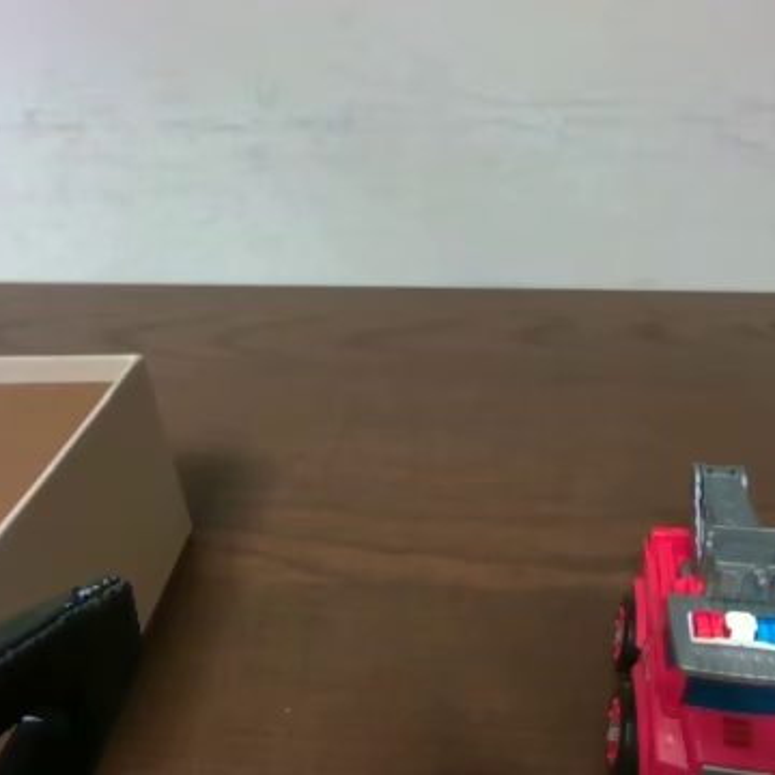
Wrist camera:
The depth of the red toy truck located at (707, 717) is 21.2 centimeters.
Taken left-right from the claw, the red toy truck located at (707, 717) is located 7.6 centimeters right.
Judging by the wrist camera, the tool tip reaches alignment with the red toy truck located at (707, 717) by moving down.
